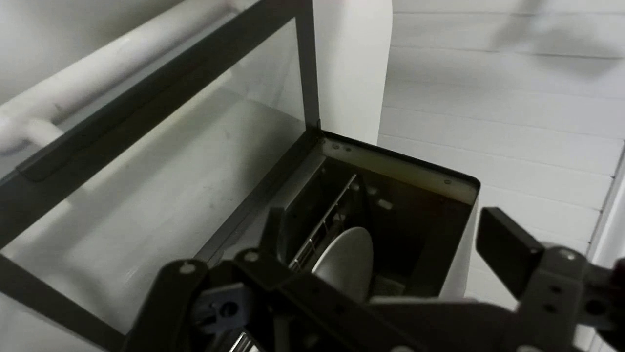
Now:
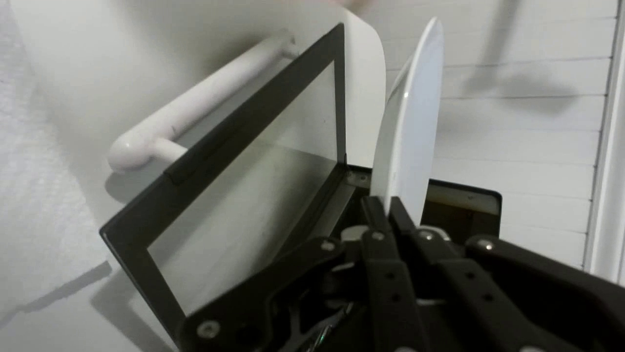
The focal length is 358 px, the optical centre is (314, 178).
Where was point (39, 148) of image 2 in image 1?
out of view
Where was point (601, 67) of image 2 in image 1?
out of view
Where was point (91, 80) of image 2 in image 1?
out of view
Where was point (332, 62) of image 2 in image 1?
[293, 19]
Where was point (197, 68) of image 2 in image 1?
[106, 26]
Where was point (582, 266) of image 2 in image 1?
[589, 244]
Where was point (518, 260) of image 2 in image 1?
on the gripper
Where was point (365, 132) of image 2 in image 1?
[358, 91]
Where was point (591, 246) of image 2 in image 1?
[602, 225]
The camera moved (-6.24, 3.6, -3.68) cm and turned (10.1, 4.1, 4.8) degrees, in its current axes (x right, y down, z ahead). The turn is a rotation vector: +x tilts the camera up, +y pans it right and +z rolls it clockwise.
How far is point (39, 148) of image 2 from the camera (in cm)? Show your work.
Match in image 1: out of view, so can't triangulate
Depth by eye ≈ 17.4 cm
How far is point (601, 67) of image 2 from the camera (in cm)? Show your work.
Match in image 1: out of view, so can't triangulate
Depth by eye ≈ 78.0 cm
